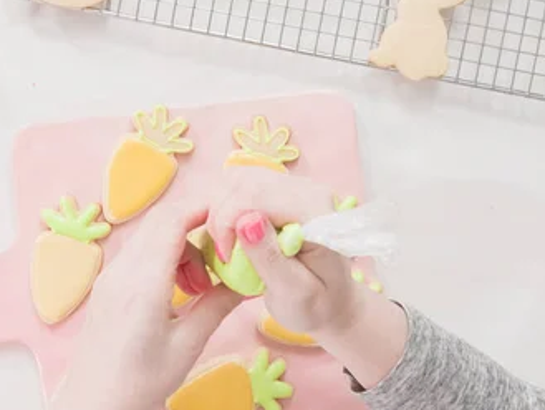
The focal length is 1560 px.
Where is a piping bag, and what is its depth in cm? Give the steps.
Position in the image: (318, 231)
Edges: (212, 271), (396, 218)
Apparent size = √((396 - 212)² + (271 - 218)²) = 191 px
True size ≈ 10.1 cm
Depth = focal length · true size / apparent size = 1560 · 10.1 / 191 = 82.5 cm
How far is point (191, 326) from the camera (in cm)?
93.1
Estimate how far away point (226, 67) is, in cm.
111.9
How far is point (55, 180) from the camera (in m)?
1.11
